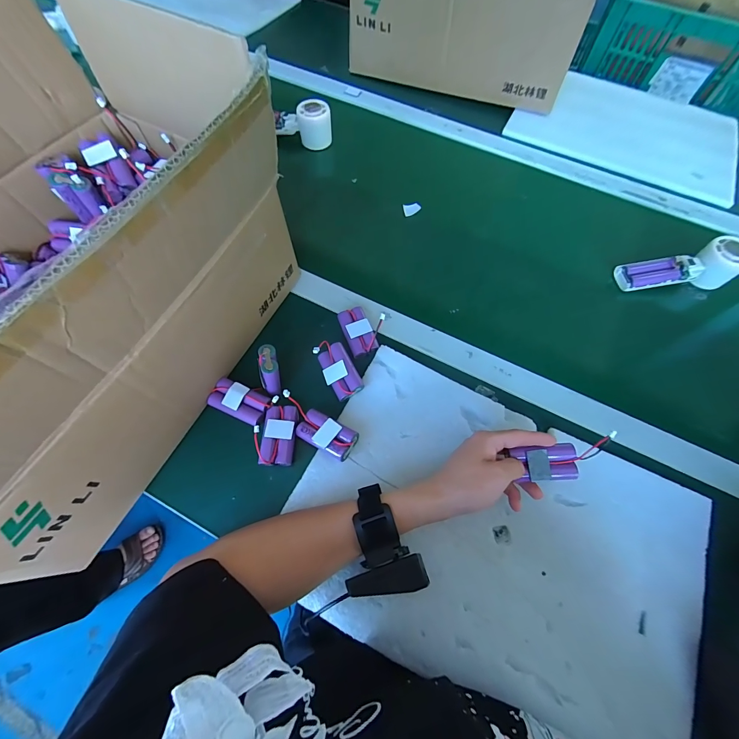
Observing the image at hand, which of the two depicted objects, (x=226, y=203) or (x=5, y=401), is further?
(x=226, y=203)

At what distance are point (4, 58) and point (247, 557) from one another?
1.601 ft

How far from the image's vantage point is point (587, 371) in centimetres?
121.9

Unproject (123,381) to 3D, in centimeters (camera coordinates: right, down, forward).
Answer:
(-19.0, 0.9, 26.7)

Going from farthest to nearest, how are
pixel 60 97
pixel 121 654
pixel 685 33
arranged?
pixel 685 33 > pixel 60 97 > pixel 121 654

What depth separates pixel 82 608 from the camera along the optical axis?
2.685 feet

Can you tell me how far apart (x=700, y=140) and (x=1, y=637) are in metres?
1.582

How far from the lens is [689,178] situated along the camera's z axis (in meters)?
0.609

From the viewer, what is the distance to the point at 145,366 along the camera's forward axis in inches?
10.99

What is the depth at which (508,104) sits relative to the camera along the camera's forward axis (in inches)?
26.01

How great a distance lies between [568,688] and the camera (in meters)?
0.303

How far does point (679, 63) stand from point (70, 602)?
1923 mm

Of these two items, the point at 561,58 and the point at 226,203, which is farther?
the point at 561,58

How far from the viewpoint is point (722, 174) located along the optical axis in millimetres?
604

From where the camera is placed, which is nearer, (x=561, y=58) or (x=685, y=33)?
(x=561, y=58)

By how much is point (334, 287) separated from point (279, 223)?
0.438 ft

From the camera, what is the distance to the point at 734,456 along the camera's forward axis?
1.115 m

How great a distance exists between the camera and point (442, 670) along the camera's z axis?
0.306 m

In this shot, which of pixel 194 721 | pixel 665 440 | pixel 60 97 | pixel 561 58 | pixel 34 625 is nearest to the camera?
pixel 194 721

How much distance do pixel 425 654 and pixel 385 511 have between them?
137mm

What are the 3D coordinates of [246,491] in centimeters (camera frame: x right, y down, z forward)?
(-13.6, 13.4, 37.9)

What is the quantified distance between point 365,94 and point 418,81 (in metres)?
0.105

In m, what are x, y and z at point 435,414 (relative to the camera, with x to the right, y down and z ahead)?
(0.079, 0.053, 0.408)
